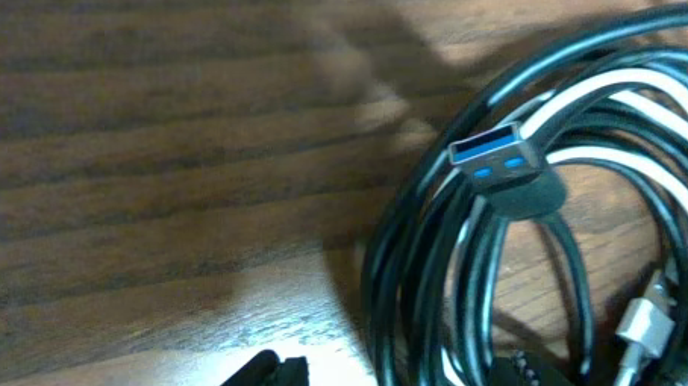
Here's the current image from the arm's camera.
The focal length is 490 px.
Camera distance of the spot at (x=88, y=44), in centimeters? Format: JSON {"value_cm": 11}
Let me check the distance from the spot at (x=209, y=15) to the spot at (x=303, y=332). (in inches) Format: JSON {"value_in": 3}
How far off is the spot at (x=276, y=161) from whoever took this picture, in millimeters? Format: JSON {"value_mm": 117}
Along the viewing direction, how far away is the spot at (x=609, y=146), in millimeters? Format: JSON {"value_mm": 126}
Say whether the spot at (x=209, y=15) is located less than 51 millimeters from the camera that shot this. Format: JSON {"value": false}
